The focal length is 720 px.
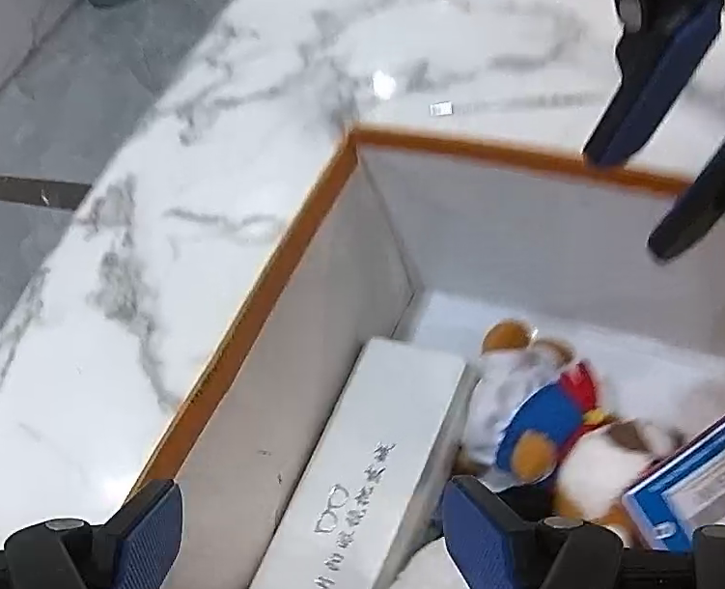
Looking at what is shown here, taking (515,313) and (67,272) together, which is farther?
(67,272)

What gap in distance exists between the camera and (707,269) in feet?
0.76

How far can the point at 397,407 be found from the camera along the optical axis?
0.901ft

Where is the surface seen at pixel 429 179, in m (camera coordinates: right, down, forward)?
(0.025, -0.042, 0.265)

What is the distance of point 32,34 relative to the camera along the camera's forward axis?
154.5cm

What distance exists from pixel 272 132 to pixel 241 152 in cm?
2.2

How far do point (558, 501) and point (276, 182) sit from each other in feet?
0.83

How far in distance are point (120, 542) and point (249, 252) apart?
289mm

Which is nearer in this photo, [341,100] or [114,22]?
[341,100]

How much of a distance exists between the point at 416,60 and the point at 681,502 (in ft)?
1.04

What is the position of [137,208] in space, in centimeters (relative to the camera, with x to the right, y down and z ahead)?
(-14.0, -5.5, 43.8)

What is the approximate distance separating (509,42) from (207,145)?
0.653 feet

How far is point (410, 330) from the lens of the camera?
0.32 metres

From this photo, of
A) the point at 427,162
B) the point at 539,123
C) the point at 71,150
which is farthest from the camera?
the point at 71,150

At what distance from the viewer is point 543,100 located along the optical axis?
383 mm

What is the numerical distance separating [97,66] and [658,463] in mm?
1485

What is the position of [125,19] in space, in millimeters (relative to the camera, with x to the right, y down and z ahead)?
(-528, -635, 1518)

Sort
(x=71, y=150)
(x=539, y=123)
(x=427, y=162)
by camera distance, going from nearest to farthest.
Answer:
(x=427, y=162)
(x=539, y=123)
(x=71, y=150)

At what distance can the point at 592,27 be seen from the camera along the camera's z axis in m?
0.41

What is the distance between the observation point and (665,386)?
270 millimetres

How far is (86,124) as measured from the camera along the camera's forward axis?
1.31 m

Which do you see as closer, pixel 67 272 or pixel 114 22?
pixel 67 272

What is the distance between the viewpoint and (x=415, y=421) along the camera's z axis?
10.63 inches
